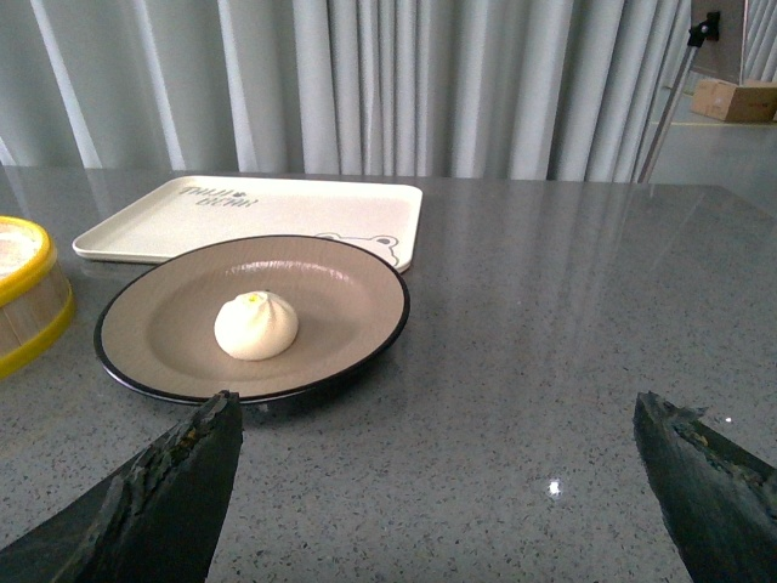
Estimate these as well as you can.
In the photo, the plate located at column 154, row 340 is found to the left of the gripper.
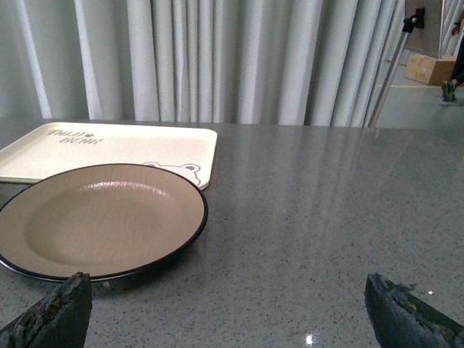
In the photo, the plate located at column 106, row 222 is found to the left of the gripper.
